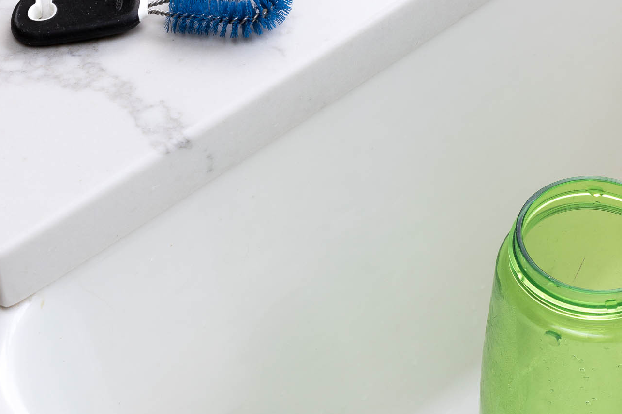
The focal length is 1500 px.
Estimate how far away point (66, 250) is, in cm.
46.8
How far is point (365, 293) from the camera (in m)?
0.569
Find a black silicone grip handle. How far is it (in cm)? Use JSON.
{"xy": [77, 16], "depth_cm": 50.3}
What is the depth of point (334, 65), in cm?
50.6
